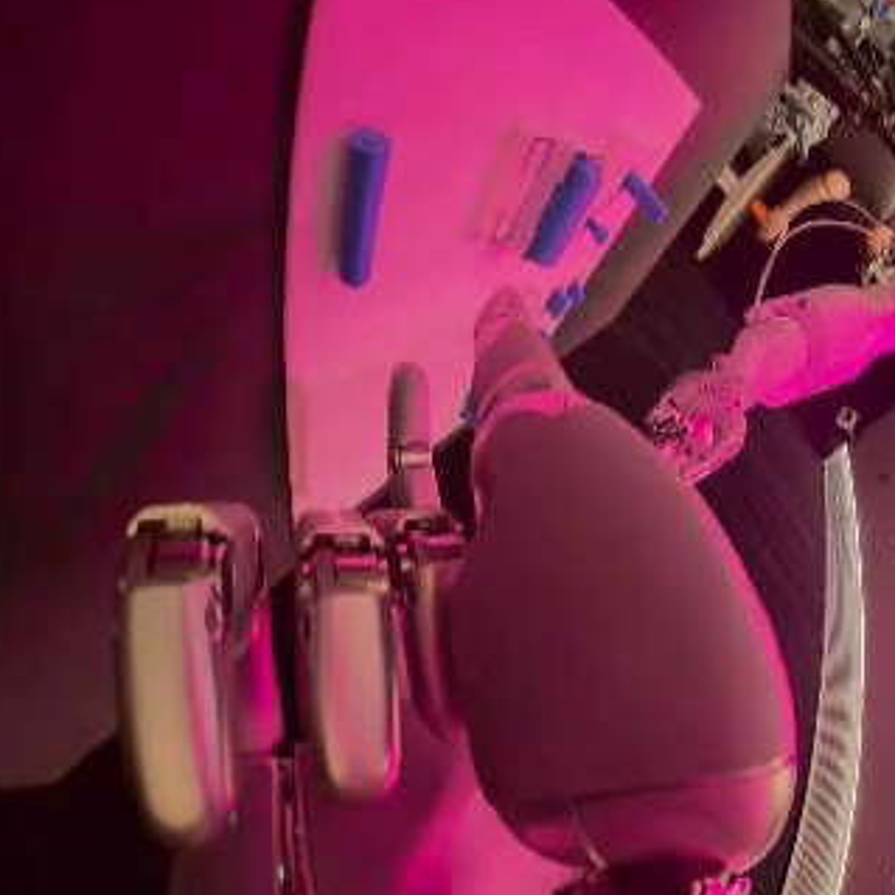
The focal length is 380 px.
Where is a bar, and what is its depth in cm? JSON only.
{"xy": [360, 203], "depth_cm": 11.2}
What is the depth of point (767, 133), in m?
1.063
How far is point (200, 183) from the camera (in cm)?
8.0
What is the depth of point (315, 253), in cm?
13.1
